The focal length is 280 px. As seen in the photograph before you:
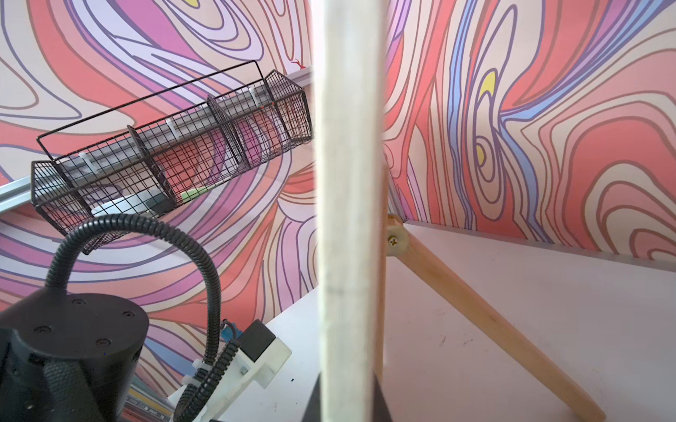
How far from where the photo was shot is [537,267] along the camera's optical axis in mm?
383

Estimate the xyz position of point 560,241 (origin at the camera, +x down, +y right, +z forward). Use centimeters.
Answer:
(4.5, 34.8, 42.7)

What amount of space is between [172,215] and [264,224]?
0.168 meters

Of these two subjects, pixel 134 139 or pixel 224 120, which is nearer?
pixel 134 139

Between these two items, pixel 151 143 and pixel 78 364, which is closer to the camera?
pixel 78 364

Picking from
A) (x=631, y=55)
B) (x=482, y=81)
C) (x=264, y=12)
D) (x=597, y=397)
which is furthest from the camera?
(x=264, y=12)

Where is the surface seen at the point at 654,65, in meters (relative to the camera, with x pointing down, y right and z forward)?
(-0.137, 0.321, 0.280)

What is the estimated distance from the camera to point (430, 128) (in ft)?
1.832

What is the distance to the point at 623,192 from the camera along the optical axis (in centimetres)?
33.7

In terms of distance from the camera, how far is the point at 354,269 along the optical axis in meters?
0.053

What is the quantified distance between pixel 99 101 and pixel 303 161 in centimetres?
34.9

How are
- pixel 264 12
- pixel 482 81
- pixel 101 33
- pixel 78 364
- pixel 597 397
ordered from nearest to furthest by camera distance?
pixel 78 364, pixel 597 397, pixel 482 81, pixel 101 33, pixel 264 12

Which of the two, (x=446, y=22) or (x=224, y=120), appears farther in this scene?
(x=224, y=120)

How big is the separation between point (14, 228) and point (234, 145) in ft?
1.120

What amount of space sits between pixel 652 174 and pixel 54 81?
810 millimetres

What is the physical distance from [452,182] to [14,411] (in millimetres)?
597

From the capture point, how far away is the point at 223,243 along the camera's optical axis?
22.82 inches

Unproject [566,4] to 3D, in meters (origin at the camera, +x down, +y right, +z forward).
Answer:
(-0.218, 0.260, 0.320)

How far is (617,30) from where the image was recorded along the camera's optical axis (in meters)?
0.294

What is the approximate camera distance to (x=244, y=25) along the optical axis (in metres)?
0.562

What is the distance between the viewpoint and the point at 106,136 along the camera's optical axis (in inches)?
18.97

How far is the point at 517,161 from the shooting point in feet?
1.435

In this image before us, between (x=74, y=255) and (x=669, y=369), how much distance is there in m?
0.450
